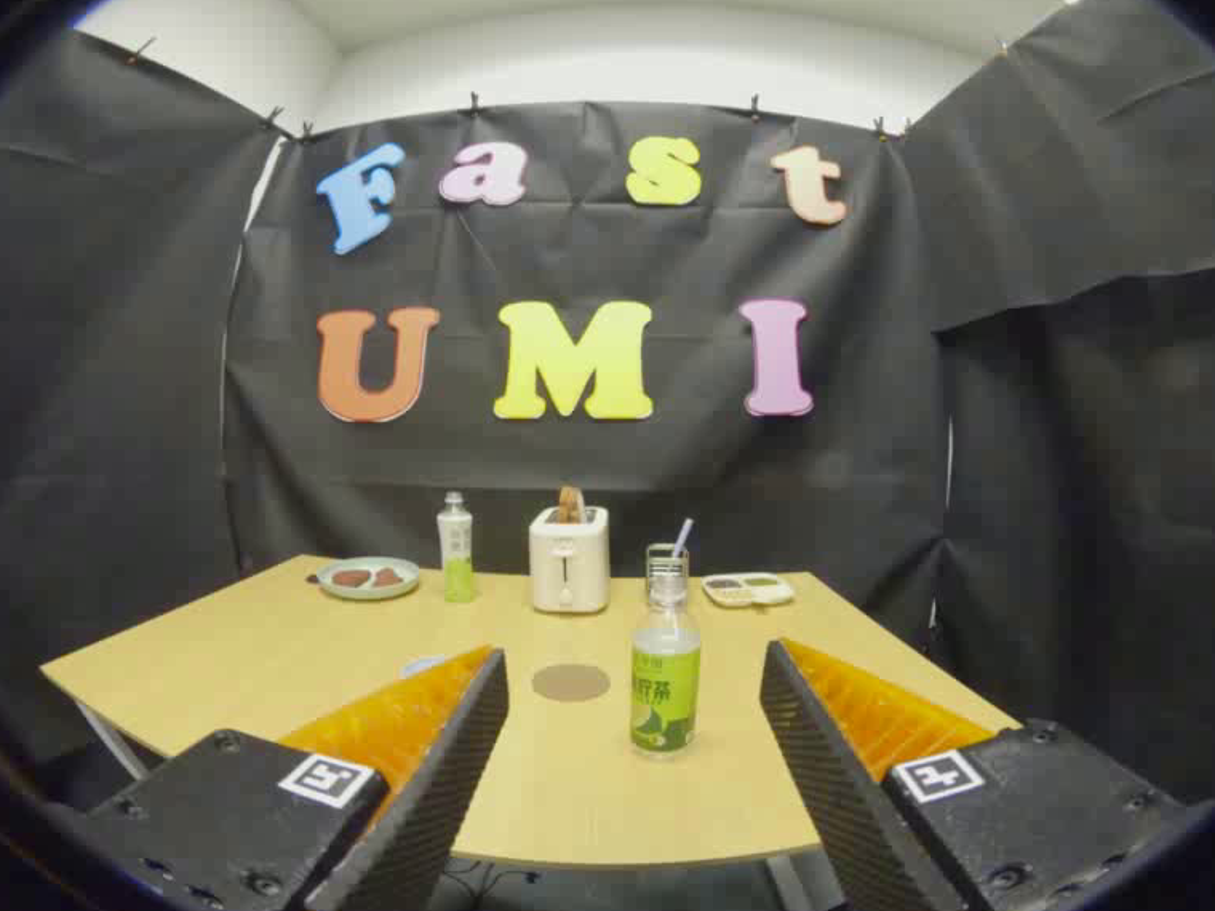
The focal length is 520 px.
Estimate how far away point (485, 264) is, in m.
1.118
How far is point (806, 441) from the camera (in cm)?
112.6
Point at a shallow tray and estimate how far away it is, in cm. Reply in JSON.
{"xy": [747, 590], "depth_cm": 85.4}
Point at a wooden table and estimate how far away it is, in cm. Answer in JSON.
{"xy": [272, 646], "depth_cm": 50.8}
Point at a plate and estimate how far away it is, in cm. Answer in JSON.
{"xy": [368, 577], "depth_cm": 85.4}
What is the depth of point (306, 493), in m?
1.039
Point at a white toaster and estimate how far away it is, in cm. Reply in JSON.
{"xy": [569, 560], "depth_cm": 78.6}
